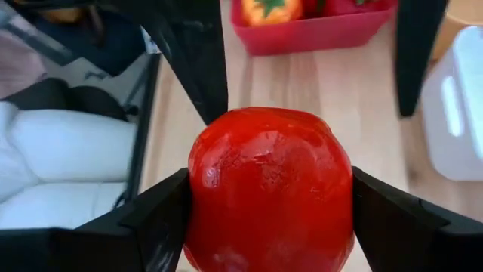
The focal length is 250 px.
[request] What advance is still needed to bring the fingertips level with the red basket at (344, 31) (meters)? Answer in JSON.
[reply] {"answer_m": 0.221}
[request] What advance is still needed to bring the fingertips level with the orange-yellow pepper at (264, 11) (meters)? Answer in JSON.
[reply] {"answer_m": 0.232}
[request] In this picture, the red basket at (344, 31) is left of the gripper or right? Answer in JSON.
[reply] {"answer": "right"}
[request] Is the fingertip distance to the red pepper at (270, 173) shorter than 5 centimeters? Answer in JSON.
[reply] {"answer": true}
